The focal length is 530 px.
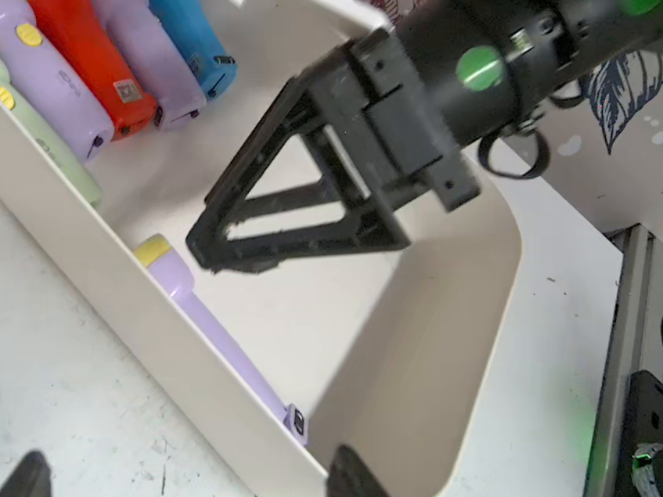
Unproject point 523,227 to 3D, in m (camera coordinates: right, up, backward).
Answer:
(0.167, 0.024, -0.560)

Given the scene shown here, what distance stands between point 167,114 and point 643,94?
51.3cm

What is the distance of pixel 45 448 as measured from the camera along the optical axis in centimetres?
22.7

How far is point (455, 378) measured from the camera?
0.315 meters

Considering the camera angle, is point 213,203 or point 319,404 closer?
point 213,203

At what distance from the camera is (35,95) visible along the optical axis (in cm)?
26.3

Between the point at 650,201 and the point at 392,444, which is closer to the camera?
the point at 392,444

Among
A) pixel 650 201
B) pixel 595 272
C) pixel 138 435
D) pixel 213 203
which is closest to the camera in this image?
pixel 213 203

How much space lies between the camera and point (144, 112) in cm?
31.1

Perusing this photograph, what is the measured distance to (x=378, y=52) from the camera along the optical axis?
180mm

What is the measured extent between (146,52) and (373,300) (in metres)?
0.224

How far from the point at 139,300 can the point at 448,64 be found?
15.4cm

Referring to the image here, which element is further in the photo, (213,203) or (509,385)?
(509,385)

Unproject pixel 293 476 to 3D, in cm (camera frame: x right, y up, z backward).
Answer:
(-1.9, -8.7, -23.6)

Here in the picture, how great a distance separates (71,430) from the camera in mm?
237

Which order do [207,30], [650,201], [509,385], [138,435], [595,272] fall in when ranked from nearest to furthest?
[138,435] < [207,30] < [509,385] < [595,272] < [650,201]

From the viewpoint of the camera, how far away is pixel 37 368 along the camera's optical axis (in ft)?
0.779

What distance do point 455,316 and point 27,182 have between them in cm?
26.4

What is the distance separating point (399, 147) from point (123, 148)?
206mm

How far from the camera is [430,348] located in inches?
13.87

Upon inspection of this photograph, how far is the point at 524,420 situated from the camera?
0.430 m

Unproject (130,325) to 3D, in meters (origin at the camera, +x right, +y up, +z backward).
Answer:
(-0.098, -0.036, -0.248)

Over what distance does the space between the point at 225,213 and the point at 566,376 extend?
366mm
